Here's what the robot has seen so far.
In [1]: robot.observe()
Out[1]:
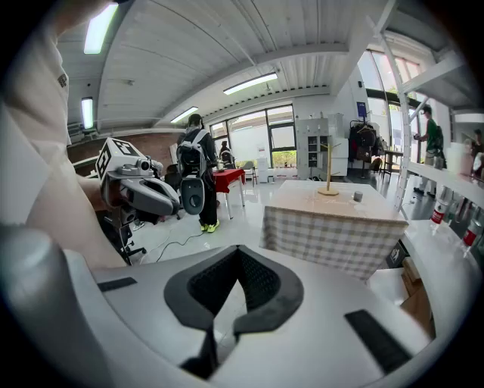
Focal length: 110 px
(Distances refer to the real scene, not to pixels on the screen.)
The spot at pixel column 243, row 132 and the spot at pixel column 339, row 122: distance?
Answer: Close to 3.17m.
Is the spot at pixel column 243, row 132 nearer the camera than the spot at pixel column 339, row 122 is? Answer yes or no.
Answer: No.
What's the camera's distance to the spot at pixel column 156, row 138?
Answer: The camera is 3.42m from the spot at pixel column 156, row 138.
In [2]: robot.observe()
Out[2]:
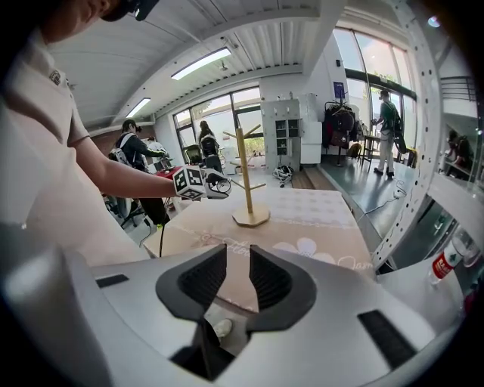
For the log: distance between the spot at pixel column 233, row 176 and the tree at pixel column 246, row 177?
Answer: Straight line: 2.94m.
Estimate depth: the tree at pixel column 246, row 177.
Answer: Its depth is about 0.41m.
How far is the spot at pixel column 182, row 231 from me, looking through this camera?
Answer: 0.45m, roughly.
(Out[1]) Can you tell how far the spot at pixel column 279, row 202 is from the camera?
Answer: About 0.71m from the camera.
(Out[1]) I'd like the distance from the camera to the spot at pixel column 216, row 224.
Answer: Depth: 1.77m.
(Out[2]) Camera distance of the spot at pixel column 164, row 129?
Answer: Depth: 3.62m.
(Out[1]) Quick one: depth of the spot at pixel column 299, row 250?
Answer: Its depth is about 0.65m.
